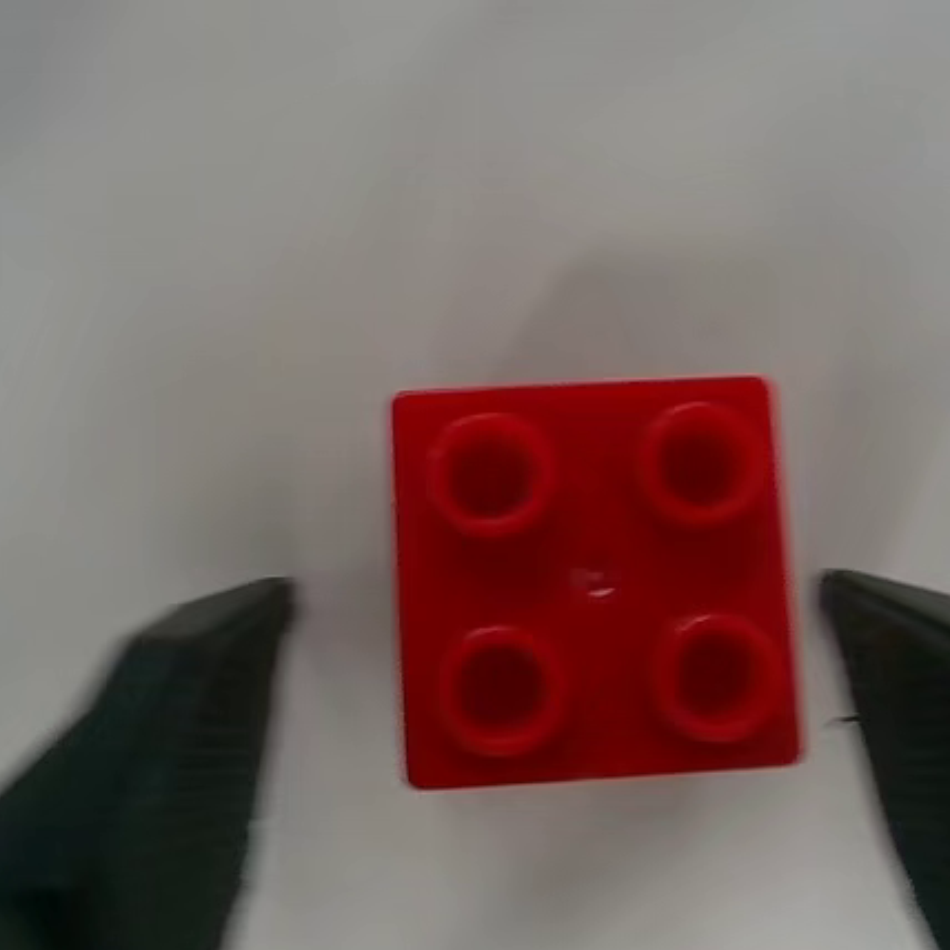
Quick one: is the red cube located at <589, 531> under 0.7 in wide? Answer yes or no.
no

